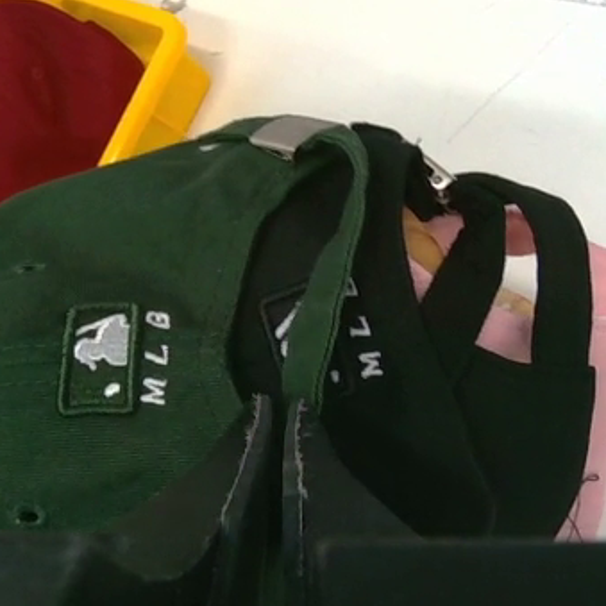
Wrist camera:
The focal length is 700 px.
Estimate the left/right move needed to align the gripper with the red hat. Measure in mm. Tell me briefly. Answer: Close to 191 mm left.
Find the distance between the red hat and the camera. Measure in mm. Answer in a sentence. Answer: The camera is 482 mm from the red hat.
